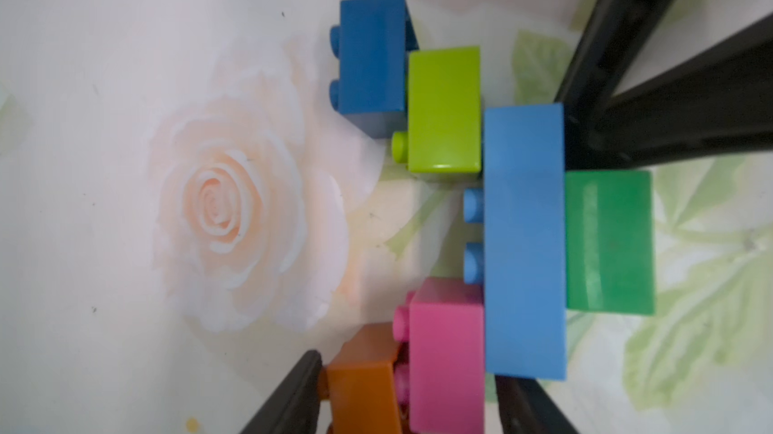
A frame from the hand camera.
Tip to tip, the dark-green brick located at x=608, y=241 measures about 3.2 cm.
